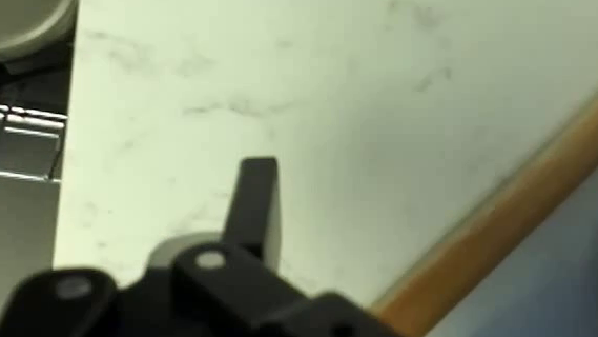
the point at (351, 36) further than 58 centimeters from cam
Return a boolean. False
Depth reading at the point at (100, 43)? ~24.6 centimeters.
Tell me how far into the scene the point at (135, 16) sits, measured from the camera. ~24.2 centimeters.
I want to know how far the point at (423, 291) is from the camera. ~30.6 centimeters.
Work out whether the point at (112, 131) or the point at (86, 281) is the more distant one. The point at (112, 131).
